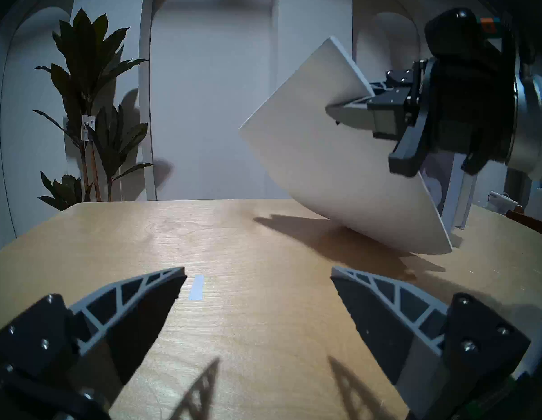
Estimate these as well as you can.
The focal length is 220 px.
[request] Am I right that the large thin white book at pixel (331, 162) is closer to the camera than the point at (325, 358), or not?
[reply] no
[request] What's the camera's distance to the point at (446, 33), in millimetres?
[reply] 104 mm
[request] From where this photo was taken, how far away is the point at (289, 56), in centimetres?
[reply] 121.9 cm
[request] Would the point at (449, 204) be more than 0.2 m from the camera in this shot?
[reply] yes
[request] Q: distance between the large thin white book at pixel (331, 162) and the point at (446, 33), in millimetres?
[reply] 189 mm
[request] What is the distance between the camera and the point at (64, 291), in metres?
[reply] 0.197 m
